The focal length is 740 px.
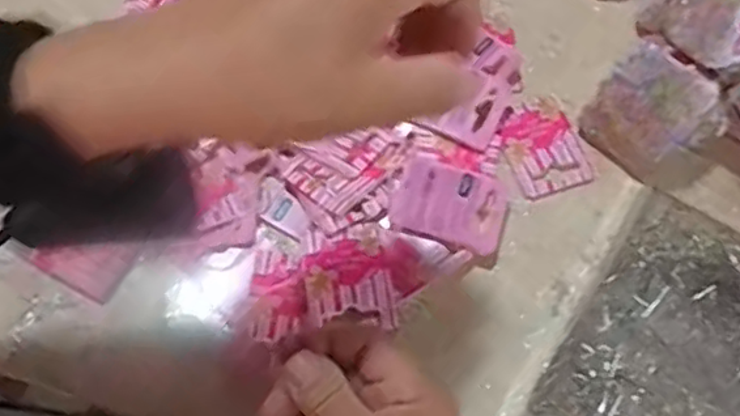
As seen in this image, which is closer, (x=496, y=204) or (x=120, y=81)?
(x=120, y=81)

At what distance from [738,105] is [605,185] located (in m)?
0.084

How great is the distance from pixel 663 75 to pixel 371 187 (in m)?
0.167

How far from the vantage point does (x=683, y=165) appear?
0.447m

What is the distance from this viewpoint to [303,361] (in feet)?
1.046

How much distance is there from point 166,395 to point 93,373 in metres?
0.042

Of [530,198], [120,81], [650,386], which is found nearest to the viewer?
[120,81]

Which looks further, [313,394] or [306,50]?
[313,394]

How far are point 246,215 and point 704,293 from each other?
0.830 ft

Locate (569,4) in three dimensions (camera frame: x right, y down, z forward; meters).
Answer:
(0.136, -0.139, 0.508)

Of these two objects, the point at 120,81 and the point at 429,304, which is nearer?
the point at 120,81

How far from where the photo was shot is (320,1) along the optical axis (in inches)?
8.68

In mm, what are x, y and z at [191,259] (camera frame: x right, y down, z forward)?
(-99, 29, 407)

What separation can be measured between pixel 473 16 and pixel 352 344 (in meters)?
0.152

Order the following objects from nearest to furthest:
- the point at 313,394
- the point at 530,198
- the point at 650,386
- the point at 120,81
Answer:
the point at 120,81, the point at 313,394, the point at 650,386, the point at 530,198

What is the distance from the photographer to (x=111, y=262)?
1.328 ft

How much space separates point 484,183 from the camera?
42.2cm

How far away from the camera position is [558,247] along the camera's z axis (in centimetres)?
42.4

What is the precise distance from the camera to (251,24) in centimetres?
21.7

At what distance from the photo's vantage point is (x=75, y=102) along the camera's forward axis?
0.696 ft

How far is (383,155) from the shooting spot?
42.5 cm

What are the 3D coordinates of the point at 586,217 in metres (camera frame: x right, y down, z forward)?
(0.125, 0.006, 0.432)

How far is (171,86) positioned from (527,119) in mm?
281
